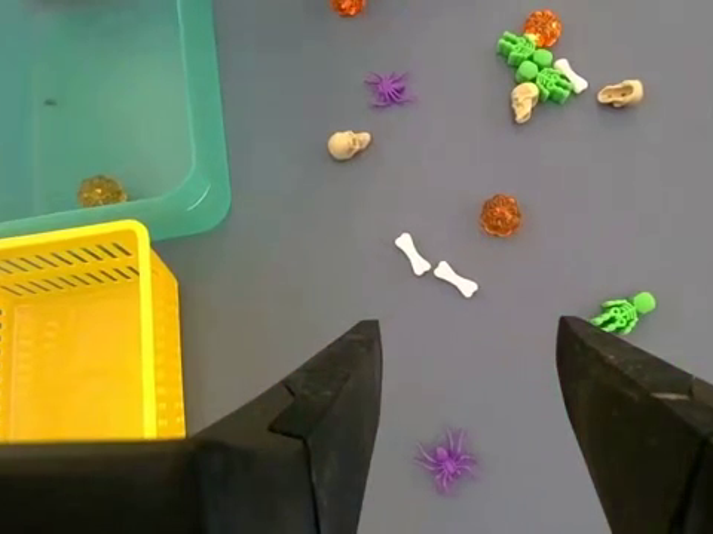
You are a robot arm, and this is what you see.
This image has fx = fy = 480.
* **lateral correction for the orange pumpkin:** left 19cm
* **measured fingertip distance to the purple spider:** 16cm
